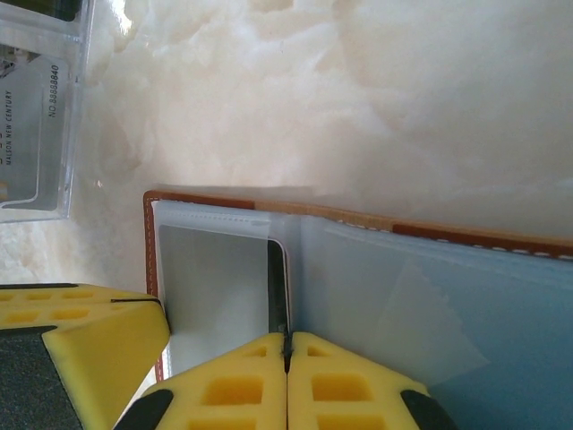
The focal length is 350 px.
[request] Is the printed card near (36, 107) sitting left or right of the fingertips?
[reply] left
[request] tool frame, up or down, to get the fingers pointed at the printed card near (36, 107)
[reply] Up.
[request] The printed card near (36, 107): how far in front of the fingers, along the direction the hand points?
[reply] Approx. 100 mm.
